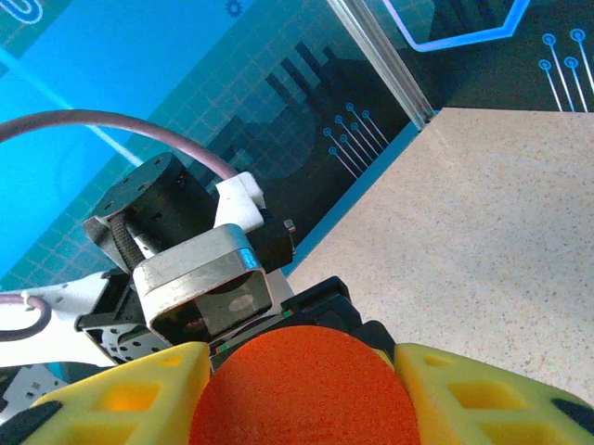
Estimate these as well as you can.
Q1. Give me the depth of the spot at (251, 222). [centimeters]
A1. 14.3

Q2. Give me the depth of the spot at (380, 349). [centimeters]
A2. 15.4

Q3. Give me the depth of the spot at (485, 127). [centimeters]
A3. 64.7

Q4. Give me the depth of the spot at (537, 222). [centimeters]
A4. 46.4

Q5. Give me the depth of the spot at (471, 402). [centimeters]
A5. 7.0

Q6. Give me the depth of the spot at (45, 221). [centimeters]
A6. 64.5

